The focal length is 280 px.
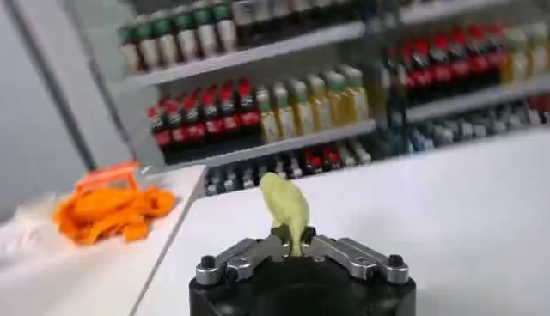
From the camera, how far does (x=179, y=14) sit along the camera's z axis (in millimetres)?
992

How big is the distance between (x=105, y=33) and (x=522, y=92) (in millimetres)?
1787

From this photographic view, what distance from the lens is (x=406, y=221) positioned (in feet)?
1.45

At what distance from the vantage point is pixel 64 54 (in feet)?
4.80

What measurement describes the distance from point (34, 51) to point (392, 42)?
170.6cm

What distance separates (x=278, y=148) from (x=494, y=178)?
732 millimetres

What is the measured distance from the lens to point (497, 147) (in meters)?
0.59

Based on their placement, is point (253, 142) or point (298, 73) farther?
point (298, 73)

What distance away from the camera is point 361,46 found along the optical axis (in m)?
1.07

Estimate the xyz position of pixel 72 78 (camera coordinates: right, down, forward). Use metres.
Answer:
(-1.098, -0.449, 1.520)

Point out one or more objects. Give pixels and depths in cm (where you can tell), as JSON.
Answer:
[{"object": "T-shirt", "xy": [286, 206]}, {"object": "orange cloth", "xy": [111, 210], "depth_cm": 63.4}]

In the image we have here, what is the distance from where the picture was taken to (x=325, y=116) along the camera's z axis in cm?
111.0

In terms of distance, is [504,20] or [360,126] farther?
[504,20]

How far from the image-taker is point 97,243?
1.937ft

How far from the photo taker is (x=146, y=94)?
1422mm

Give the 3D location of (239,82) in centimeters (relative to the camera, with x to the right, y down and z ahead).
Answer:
(-15.5, -33.6, 120.9)

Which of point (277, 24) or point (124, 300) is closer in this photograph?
point (124, 300)

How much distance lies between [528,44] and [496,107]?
1.056 ft
